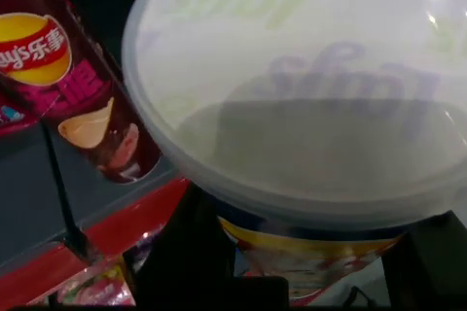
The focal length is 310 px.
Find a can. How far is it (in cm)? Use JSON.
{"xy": [30, 43], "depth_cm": 18.9}
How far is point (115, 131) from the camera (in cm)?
26.3
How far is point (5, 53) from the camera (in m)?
0.19
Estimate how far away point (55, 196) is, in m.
0.32
